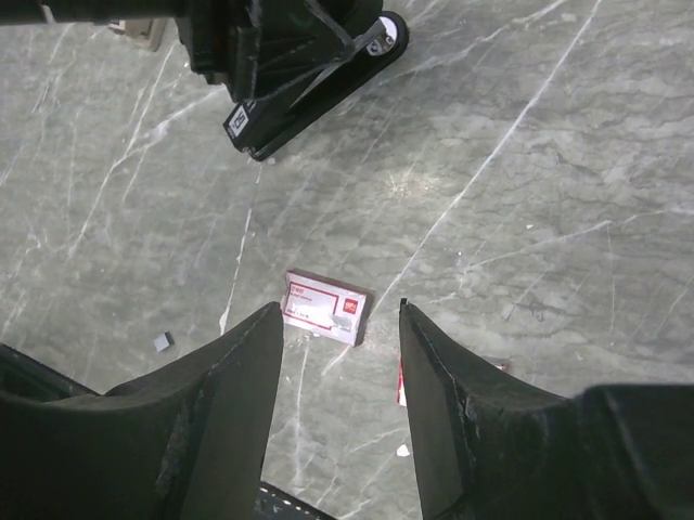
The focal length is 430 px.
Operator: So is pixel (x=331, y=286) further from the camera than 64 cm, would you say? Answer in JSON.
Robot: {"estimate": false}
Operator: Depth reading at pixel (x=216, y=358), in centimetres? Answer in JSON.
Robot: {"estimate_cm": 9}
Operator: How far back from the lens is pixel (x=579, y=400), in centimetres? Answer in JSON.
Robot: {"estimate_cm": 4}
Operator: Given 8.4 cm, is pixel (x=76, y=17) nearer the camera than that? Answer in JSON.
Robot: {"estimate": false}
